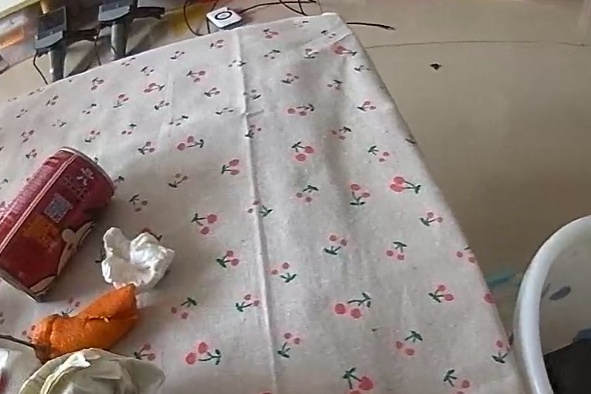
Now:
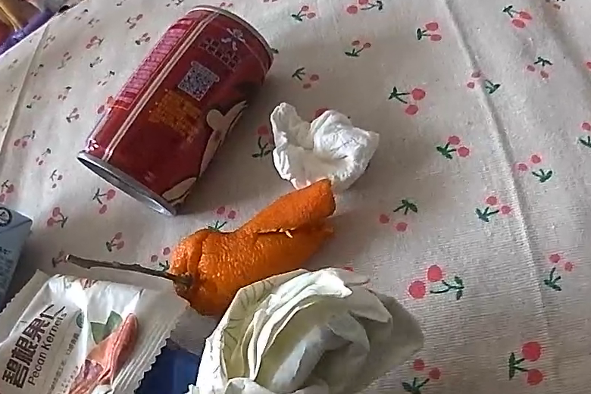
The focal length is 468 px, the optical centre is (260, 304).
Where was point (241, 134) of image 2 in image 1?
[90, 244]
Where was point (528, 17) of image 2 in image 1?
[311, 150]
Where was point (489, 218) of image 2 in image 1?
[243, 309]
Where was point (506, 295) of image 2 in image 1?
[250, 361]
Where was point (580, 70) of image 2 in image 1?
[342, 192]
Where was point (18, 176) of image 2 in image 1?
out of view
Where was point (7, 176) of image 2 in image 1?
out of view
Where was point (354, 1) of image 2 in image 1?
[183, 139]
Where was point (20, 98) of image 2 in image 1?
out of view
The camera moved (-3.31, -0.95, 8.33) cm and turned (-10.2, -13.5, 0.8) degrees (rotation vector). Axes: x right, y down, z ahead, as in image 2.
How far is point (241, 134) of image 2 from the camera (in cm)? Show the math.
Same point in image 1: (90, 244)
Lens distortion: too large to triangulate
Depth ≈ 20.4 cm
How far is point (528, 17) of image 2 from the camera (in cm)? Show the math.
Same point in image 1: (311, 150)
Lens distortion: too large to triangulate
Depth ≈ 16.2 cm
